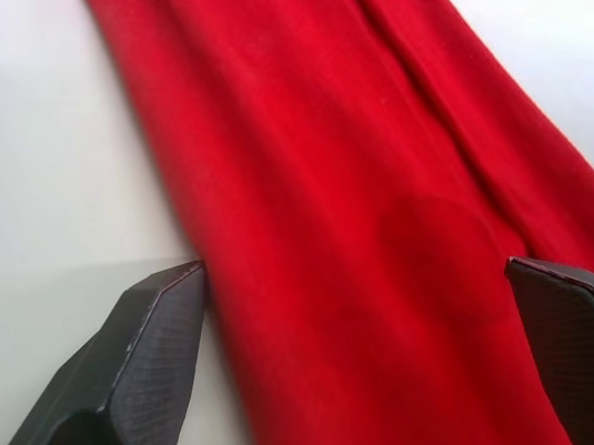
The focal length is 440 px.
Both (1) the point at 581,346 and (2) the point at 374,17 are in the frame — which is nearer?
(1) the point at 581,346

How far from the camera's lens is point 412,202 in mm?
121

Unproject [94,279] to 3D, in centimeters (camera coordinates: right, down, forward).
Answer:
(-4.4, 1.3, 9.7)

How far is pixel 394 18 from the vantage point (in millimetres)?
170

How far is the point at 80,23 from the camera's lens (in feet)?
0.433

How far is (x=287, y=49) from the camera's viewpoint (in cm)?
14.0

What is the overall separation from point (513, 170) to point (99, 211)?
0.129 m

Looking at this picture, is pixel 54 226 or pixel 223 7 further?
pixel 223 7

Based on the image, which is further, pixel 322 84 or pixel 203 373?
pixel 322 84

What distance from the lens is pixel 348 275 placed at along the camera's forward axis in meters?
0.102

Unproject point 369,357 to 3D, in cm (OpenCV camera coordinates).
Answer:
(1.5, 2.9, 9.2)

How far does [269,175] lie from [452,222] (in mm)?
52

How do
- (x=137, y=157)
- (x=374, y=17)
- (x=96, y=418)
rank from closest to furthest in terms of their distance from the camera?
1. (x=96, y=418)
2. (x=137, y=157)
3. (x=374, y=17)

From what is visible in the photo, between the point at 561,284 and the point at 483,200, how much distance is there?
0.065m

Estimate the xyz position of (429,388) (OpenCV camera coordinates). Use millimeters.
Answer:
(29, 36, 92)

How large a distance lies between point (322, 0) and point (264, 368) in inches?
5.36

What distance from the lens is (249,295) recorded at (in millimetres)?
91

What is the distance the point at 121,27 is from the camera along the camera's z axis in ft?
0.411

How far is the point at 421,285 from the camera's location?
108 millimetres

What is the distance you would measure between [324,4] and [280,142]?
7.6 cm

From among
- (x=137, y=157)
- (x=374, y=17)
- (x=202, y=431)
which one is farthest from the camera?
(x=374, y=17)

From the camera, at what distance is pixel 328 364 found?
0.291ft

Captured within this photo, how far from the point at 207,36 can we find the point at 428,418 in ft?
0.382
